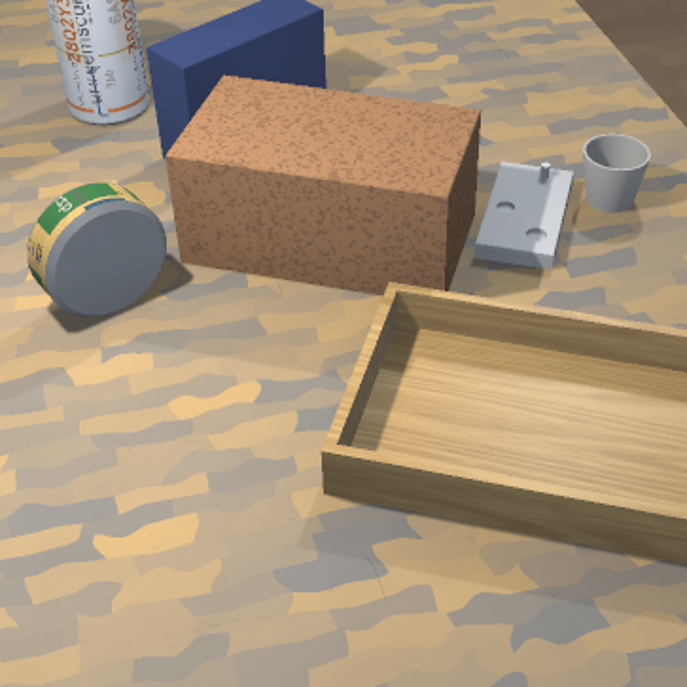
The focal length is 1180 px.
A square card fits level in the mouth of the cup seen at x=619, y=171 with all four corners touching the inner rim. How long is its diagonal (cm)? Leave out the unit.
4
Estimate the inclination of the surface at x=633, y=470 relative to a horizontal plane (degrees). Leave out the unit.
0
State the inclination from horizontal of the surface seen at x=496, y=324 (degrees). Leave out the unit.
90
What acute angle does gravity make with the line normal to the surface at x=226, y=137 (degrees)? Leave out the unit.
0
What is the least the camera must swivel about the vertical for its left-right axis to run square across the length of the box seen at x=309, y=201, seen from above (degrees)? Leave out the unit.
73
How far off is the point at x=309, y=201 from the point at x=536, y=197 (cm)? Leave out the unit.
19
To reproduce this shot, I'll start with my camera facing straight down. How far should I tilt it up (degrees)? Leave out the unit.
48
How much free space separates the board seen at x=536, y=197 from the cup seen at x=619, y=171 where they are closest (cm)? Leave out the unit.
1
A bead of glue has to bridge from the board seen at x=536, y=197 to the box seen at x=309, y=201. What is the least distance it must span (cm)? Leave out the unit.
1
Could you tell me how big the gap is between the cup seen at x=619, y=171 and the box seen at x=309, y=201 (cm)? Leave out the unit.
8
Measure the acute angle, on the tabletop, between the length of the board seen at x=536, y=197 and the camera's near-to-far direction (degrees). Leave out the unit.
17
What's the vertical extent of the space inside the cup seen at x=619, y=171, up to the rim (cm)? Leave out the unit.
4
